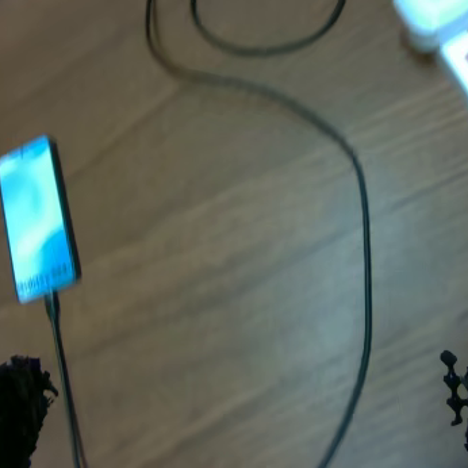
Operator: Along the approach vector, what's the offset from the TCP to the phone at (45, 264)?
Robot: 0.298 m
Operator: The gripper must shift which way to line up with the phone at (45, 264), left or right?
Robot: left
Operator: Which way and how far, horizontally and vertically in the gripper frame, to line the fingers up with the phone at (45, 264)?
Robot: left: 0.214 m, then down: 0.143 m
